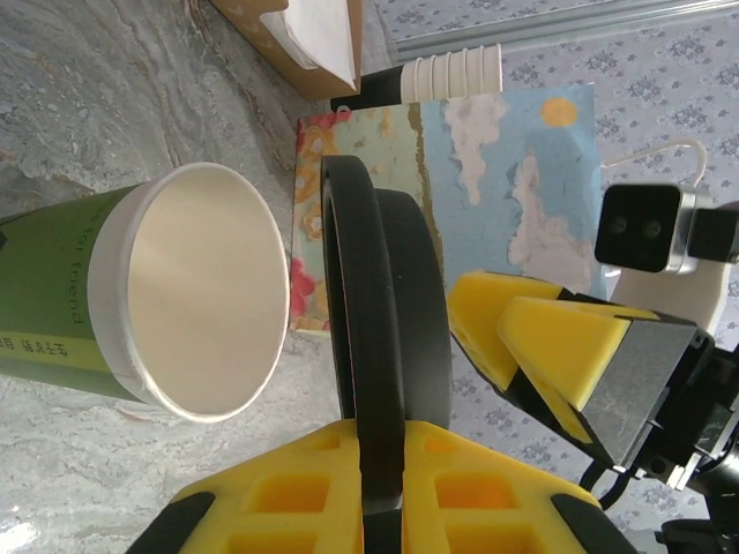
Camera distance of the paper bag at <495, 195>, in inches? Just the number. 14.6
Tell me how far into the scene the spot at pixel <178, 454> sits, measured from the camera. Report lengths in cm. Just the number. 28.4
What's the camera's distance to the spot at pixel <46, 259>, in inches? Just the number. 5.3
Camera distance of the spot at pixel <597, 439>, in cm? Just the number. 16.0
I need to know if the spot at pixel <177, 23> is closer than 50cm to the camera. yes
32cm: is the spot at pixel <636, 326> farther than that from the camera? no
